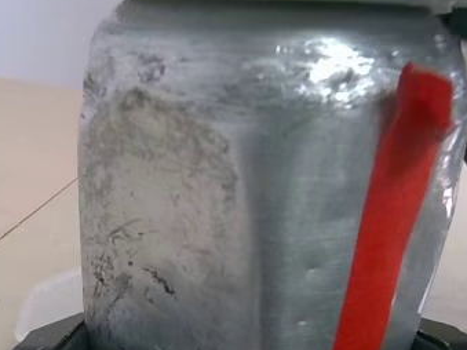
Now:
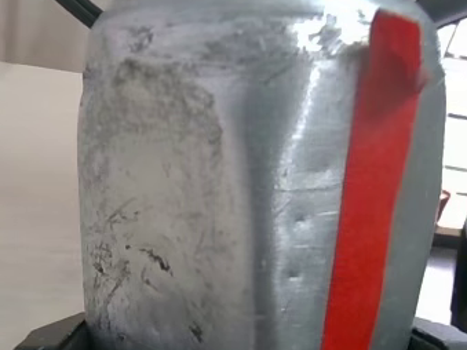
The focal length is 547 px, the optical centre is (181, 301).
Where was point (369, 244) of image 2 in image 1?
moved
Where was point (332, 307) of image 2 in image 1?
moved
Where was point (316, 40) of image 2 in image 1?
moved
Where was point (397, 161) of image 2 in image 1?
moved
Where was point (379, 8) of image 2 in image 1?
moved
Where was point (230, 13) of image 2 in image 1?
moved
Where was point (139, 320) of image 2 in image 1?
moved
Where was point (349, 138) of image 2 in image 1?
moved
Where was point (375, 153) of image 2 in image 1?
moved
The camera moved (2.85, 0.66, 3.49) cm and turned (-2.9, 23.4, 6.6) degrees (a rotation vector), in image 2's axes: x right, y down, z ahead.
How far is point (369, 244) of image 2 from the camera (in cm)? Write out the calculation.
In image 1: it moved, so can't triangulate
Depth by eye: about 6.5 cm
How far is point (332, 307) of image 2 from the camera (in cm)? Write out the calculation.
In image 1: it moved, so can't triangulate
Depth by eye: about 6.6 cm
